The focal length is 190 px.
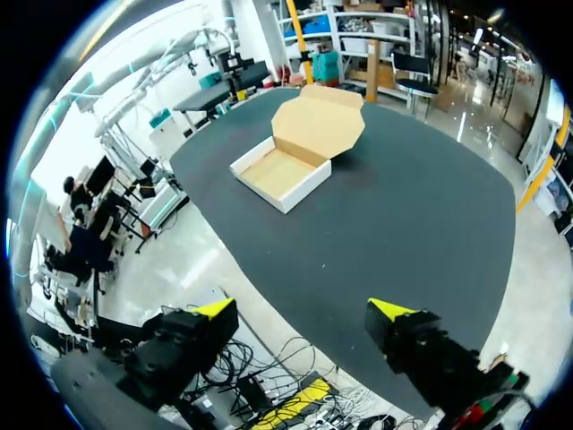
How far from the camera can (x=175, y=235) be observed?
1.455 meters

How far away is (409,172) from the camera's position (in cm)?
36.5

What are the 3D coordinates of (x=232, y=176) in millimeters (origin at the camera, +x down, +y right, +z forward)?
(-142, -179, 465)

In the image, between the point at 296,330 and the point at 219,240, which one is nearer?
the point at 296,330

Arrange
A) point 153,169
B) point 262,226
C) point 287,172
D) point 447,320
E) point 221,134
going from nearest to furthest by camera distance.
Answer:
point 447,320 → point 262,226 → point 287,172 → point 221,134 → point 153,169

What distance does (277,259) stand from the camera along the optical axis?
1.064ft

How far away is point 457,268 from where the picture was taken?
24.3 centimetres

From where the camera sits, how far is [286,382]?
2.309ft

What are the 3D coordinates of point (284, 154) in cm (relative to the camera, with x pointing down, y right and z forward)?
(-19.8, -4.0, 46.4)

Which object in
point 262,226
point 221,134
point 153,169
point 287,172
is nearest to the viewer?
point 262,226

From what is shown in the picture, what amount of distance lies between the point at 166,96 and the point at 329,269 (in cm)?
333.1

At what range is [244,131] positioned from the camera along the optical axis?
0.592m

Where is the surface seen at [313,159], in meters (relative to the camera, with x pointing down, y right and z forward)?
(-0.158, 0.033, 0.402)

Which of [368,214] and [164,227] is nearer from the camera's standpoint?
[368,214]

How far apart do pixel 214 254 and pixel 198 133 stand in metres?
0.855

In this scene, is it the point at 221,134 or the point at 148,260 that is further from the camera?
the point at 148,260

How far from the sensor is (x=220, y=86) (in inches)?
50.78

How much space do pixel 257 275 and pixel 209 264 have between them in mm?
1090

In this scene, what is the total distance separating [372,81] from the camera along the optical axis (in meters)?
1.727

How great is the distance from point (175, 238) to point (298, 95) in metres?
1.504

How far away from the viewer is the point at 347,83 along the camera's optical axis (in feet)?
7.307

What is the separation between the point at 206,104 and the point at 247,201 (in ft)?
3.995

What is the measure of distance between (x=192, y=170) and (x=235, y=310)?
1.976 feet
